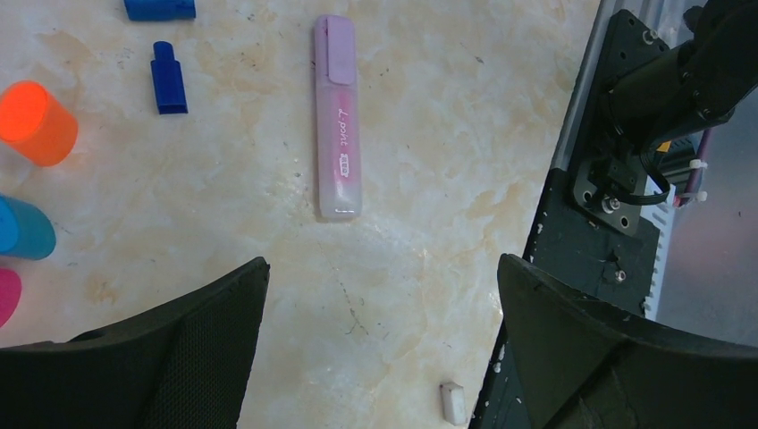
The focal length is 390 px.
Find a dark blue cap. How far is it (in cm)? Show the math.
Position in the image: (166, 69)
Opposite edges: (161, 41), (173, 113)
Apparent size = √((173 - 161)² + (113 - 41)²) = 73 px
Actual size ≈ 3.5 cm
Depth = focal length × actual size / apparent size = 390 × 3.5 / 73 = 18.7 cm
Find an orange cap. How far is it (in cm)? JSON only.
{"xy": [37, 124], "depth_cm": 14.6}
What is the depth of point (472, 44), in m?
0.28
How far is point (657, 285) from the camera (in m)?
0.30
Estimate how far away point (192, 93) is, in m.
0.20
